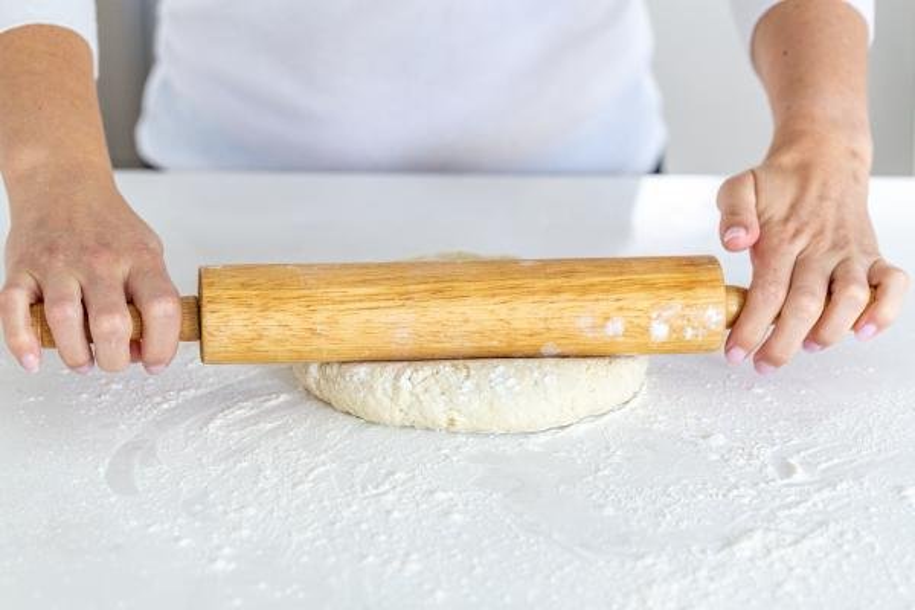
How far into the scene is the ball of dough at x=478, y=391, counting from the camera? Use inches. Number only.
36.7
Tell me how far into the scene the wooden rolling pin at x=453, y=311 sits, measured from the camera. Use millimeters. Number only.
925
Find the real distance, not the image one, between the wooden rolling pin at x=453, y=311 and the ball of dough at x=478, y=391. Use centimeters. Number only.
4.2
